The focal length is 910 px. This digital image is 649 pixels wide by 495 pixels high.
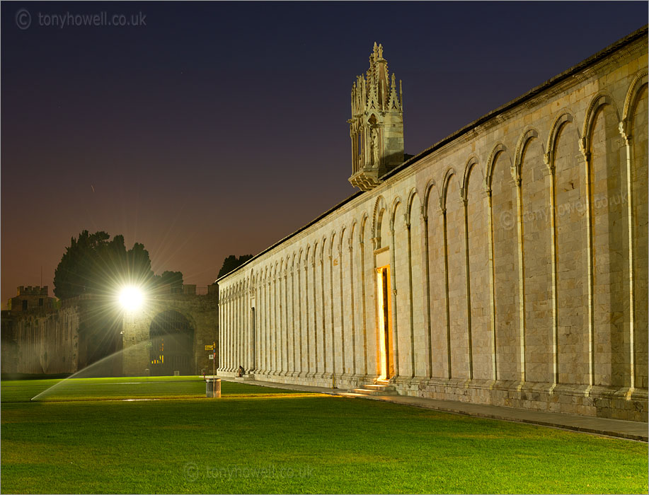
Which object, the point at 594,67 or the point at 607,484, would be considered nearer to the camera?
the point at 607,484

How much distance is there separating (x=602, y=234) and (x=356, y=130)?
23.8 m

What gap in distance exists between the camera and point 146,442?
688 inches

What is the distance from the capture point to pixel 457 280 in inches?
1245

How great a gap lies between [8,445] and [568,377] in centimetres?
1375

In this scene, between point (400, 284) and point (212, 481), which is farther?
point (400, 284)

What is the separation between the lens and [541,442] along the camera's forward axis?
16.4 meters

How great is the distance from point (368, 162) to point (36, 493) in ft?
107

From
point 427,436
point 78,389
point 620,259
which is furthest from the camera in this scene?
point 78,389

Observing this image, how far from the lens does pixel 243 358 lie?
78500 millimetres

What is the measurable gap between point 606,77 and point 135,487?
50.9ft

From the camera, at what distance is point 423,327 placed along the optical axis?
115 ft

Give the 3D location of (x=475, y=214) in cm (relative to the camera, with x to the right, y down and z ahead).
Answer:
(497, -108, 3005)

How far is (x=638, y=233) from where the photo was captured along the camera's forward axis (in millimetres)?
20656

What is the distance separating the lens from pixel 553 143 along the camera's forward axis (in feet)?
80.7

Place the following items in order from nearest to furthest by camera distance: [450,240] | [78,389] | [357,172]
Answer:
[450,240] → [357,172] → [78,389]

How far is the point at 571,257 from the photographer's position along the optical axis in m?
23.7

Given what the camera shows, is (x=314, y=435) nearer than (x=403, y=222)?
Yes

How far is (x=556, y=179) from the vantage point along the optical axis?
80.4 feet

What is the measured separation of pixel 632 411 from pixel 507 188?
945cm

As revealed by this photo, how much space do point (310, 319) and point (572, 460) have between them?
41.1 metres

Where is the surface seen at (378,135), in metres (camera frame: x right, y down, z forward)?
(2.55, -5.31, 43.19)

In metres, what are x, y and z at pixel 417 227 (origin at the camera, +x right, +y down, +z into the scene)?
(3.67, -0.79, 35.78)
